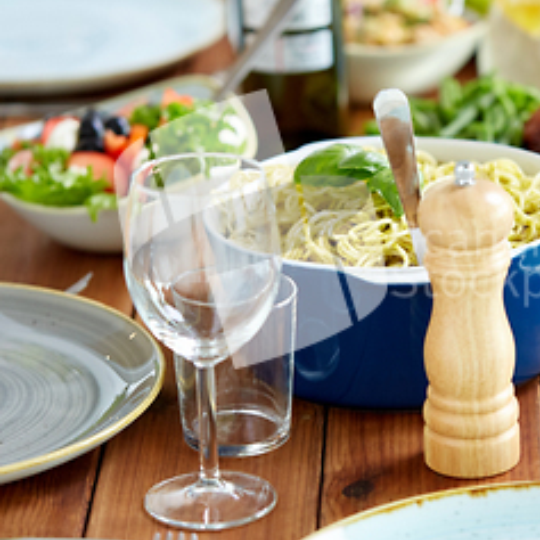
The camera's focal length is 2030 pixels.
nearer item, the wine glass located at <206, 304> vs the spaghetti pasta	The wine glass.
the wooden pepper mill distance to camera	1038 millimeters.
the point at <94, 254> camera depth	1341 millimeters.
depth at the point at <1, 108>	1630 millimeters.
the point at <19, 520> depth	1034 millimeters.
the wooden pepper mill located at <468, 329> → the spaghetti pasta located at <386, 233> length	121 millimeters.
the point at <388, 67> distance to camera	1575 millimeters.
